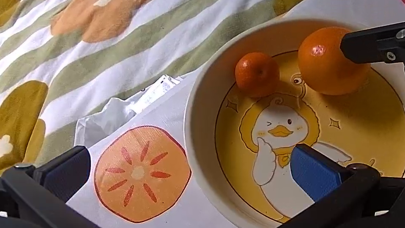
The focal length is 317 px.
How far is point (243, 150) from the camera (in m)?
0.240
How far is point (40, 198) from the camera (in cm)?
7.6
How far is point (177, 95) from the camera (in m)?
0.298
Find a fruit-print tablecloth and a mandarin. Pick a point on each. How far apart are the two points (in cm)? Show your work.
Fruit-print tablecloth: at (140, 172), depth ≈ 25.3 cm
Mandarin: at (256, 73), depth ≈ 24.9 cm
Gap across the image ≈ 12.6 cm
Depth gap = 25.3 − 24.9 = 0.4 cm
Straight-line distance = √(gap across the image² + depth gap²) = √(12.6² + 0.4²) = 12.6 cm
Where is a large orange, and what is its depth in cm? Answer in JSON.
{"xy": [329, 61], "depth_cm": 22.2}
